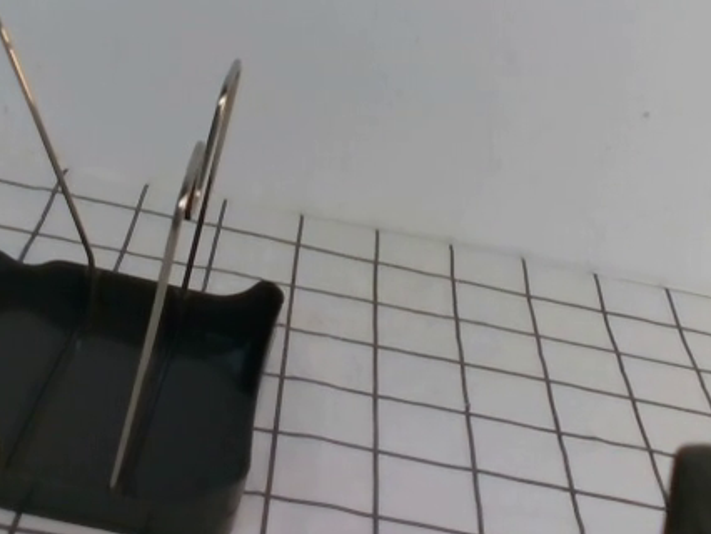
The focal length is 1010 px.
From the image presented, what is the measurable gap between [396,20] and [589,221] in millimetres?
186

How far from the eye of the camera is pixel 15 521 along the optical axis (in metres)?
0.402

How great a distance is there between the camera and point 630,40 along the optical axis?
0.571m

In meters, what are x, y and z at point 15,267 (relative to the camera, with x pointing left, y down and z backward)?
(0.170, 0.000, -0.506)

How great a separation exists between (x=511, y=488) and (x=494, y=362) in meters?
0.092

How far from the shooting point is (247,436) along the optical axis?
447mm

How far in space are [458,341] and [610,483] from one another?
113mm

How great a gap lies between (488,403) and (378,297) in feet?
0.308

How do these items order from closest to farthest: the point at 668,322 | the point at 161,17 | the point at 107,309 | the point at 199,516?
the point at 199,516 < the point at 107,309 < the point at 161,17 < the point at 668,322

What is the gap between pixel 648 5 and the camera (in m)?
0.559

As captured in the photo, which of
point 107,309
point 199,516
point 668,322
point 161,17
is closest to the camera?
point 199,516

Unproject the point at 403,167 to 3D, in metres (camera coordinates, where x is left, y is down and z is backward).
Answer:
(-0.029, -0.061, -0.620)

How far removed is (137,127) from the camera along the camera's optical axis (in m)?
0.605

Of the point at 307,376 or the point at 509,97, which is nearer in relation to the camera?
the point at 307,376

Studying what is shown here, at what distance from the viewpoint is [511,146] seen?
612 millimetres

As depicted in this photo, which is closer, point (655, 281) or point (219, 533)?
point (219, 533)

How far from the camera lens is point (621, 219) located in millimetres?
646

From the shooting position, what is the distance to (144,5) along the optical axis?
56.0 centimetres

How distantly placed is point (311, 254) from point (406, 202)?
0.241ft

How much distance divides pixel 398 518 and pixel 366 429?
0.054 m

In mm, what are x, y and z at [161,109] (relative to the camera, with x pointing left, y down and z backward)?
(115, -94, -598)

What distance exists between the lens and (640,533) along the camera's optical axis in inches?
19.12

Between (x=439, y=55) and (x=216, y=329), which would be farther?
(x=439, y=55)
